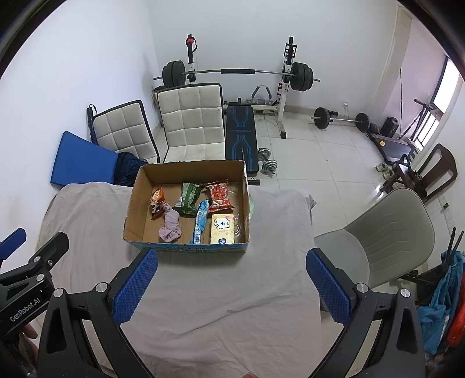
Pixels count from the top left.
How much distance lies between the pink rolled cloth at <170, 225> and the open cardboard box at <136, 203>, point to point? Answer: 12.7 cm
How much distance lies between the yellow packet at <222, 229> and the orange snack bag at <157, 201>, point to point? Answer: 21.7 cm
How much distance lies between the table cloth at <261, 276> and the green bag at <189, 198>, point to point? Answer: 30.7 cm
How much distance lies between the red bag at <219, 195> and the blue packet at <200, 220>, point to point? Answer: 9.5 cm
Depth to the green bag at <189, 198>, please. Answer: 53.1 cm
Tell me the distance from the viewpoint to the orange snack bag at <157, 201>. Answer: 51.9 cm
